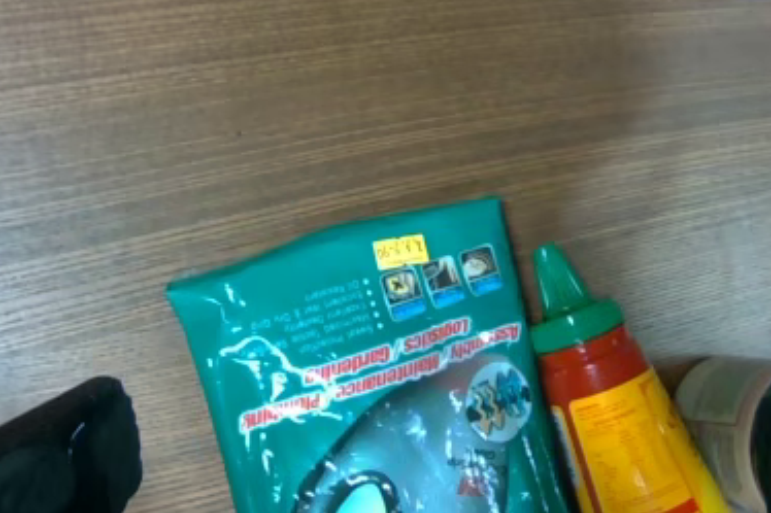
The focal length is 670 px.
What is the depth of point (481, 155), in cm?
31.4
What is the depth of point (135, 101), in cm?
27.5
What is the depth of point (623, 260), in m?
0.325
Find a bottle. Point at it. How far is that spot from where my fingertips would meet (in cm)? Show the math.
Where the fingertips would meet: at (450, 413), depth ≈ 9.5 cm
Bottle: at (646, 487), depth ≈ 25.4 cm
Ahead = object depth − fingertip depth = 25.4 − 9.5 = 15.9 cm
Right of the fingertips ≈ 7.3 cm
Down from the fingertips ≈ 8.5 cm
Distance = √(ahead² + right² + down²) = √(15.9² + 7.3² + 8.5²) = 19.5 cm
